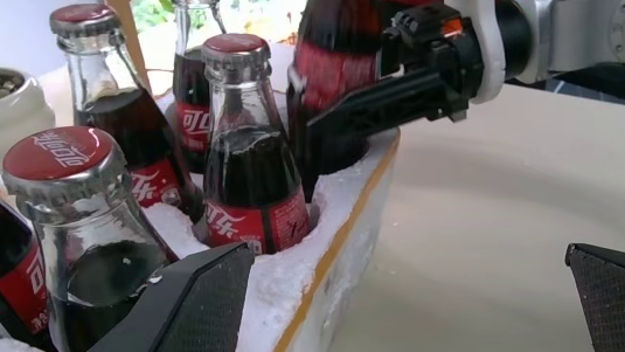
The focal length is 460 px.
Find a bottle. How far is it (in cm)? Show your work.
Pixel: (256, 206)
Endpoints: (248, 34), (258, 252)
Apparent size = √((258 − 248)² + (252 − 34)²) = 218 px
Real size ≈ 10.1 cm
Depth = focal length × real size / apparent size = 460 × 10.1 / 218 = 21.3 cm
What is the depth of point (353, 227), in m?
0.269
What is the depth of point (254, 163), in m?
0.214
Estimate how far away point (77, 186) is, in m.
0.126
